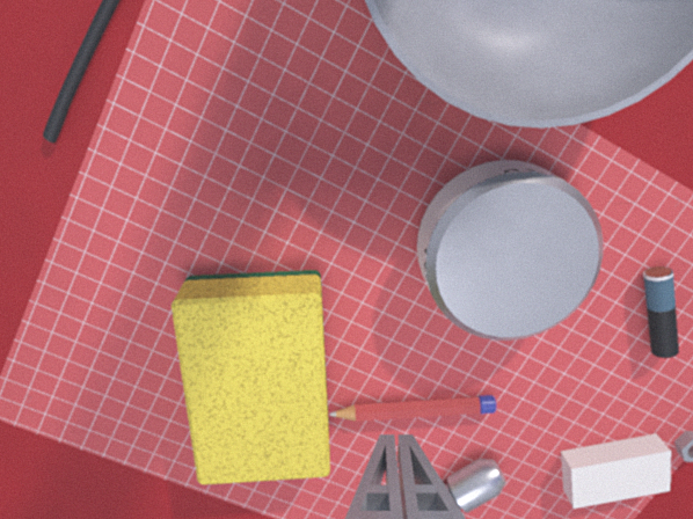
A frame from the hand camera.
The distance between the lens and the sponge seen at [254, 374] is 29.1 cm.
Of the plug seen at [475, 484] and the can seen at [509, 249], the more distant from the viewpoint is the plug.
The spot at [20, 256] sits 30.1 cm from the camera.
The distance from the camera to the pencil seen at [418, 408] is 33.1 cm.
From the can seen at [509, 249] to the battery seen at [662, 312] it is 10.6 cm.
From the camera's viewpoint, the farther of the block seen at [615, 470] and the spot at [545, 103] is the block seen at [615, 470].
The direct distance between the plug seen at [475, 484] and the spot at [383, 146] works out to 19.9 cm.
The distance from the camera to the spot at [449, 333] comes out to 32.5 cm.
